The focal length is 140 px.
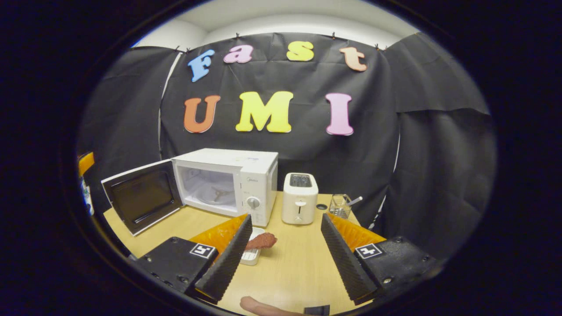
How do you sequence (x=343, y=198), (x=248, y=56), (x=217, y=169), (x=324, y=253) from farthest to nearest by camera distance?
(x=248, y=56)
(x=343, y=198)
(x=217, y=169)
(x=324, y=253)

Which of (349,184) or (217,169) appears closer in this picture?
(217,169)

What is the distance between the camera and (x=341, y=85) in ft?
2.437

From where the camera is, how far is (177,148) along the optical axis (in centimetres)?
86.0

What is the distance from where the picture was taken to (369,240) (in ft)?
0.255

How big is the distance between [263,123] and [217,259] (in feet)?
2.871

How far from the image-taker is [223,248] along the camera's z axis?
0.077 meters

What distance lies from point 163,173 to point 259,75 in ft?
2.871

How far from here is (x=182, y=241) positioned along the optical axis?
0.065 metres

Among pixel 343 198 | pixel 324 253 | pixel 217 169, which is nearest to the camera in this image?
pixel 324 253

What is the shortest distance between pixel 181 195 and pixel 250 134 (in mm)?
589

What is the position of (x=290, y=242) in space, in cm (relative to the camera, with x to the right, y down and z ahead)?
(2.3, 31.0, 39.9)

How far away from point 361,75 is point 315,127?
0.570 m

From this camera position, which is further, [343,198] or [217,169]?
[343,198]

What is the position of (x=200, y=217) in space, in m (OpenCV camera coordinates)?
(-0.345, 0.272, 0.474)

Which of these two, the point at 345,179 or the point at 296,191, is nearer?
the point at 296,191

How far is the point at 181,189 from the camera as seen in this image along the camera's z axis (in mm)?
510

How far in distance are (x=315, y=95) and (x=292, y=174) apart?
1.906ft

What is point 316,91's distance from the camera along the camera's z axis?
78.4 centimetres

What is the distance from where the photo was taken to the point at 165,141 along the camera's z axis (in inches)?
32.80

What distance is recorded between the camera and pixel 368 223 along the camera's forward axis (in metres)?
0.863

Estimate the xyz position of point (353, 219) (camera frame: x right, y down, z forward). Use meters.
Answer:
(0.327, 0.309, 0.547)

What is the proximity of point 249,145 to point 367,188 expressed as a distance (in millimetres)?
868
